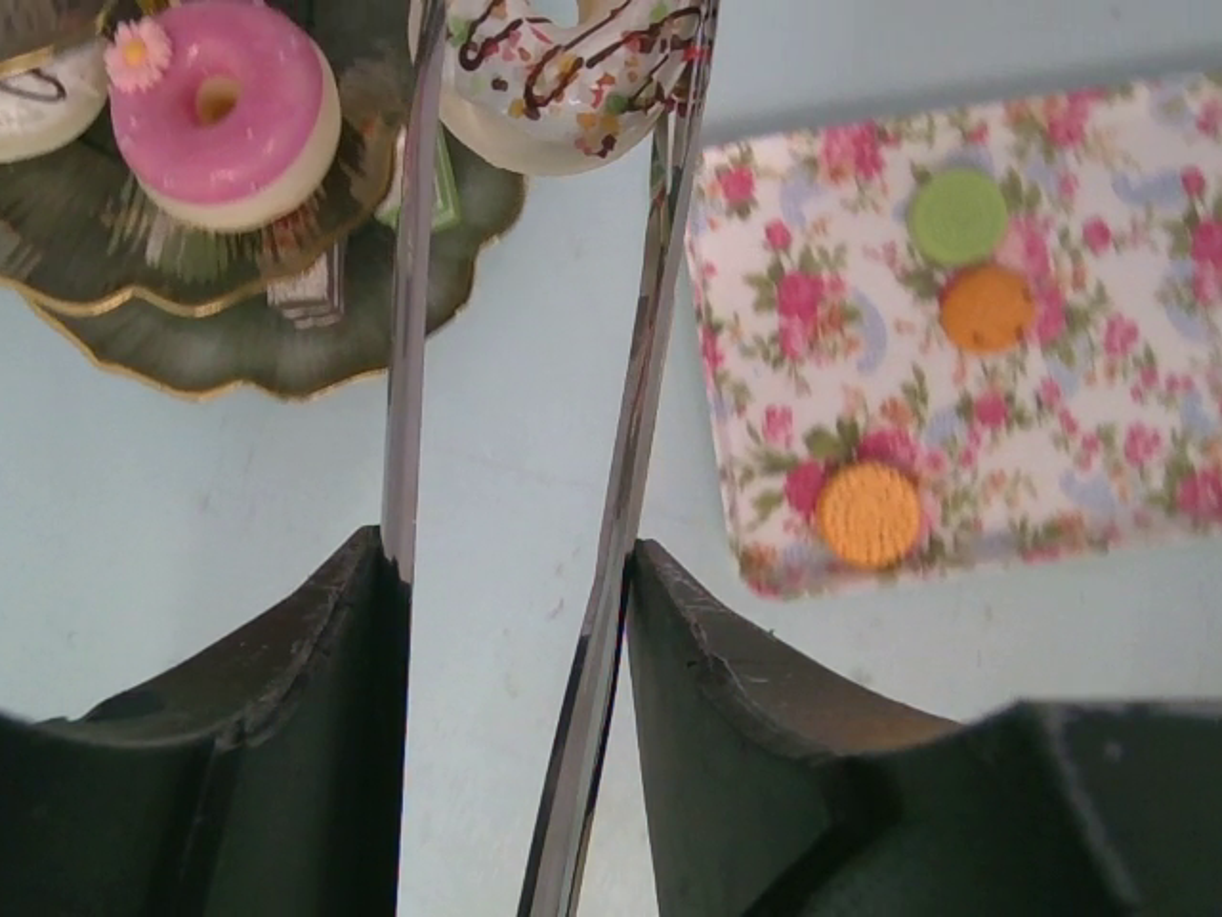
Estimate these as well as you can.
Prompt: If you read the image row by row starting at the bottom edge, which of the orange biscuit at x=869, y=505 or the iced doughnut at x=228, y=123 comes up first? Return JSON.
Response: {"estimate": "the orange biscuit"}

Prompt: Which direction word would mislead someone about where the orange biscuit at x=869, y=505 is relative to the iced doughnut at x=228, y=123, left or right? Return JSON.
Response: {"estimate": "left"}

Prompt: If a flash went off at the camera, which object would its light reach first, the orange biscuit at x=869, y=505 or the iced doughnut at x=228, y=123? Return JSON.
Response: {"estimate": "the iced doughnut"}

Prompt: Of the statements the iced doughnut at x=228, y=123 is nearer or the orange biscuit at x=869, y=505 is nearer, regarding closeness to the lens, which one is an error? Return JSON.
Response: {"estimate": "the orange biscuit is nearer"}

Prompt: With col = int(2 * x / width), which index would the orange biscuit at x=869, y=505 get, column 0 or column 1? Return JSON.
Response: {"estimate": "column 1"}

